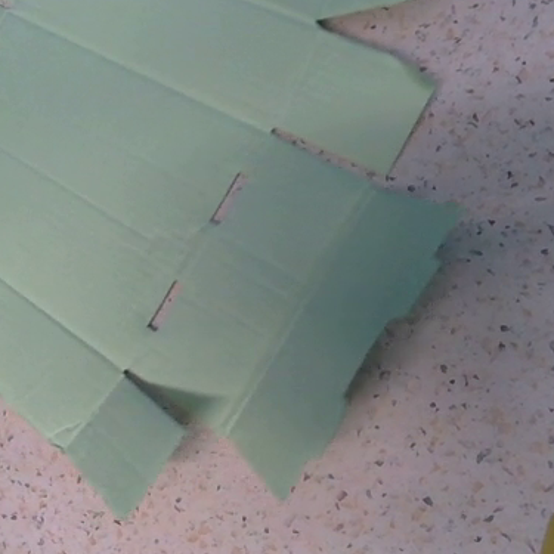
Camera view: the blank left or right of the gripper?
left
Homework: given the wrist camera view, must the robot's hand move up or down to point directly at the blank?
up
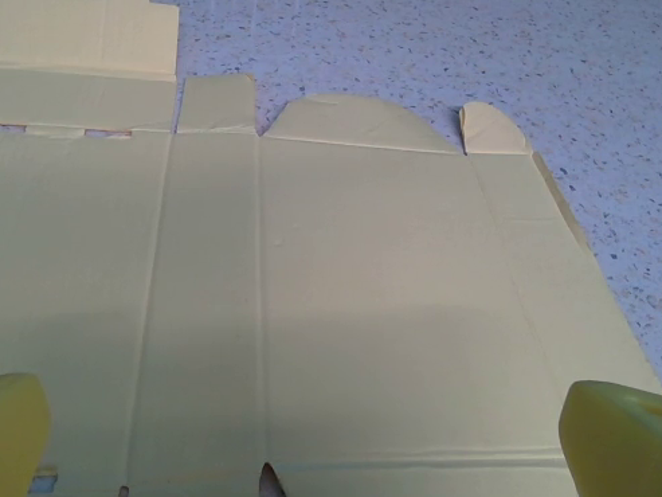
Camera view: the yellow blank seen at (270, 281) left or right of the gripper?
left
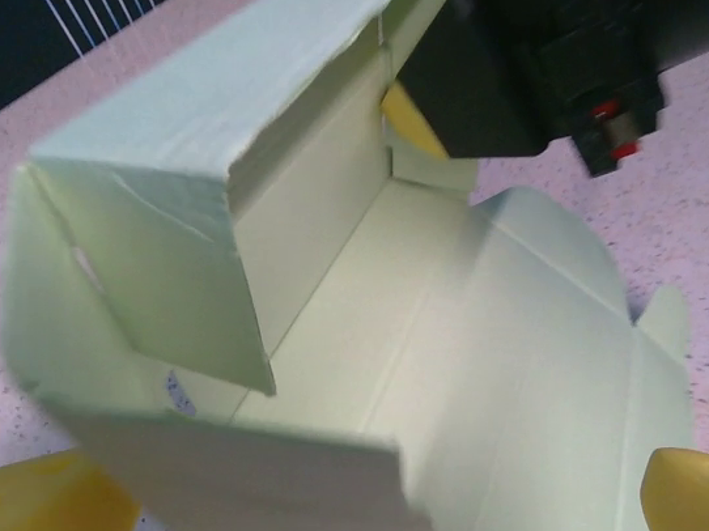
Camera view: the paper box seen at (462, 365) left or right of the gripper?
right
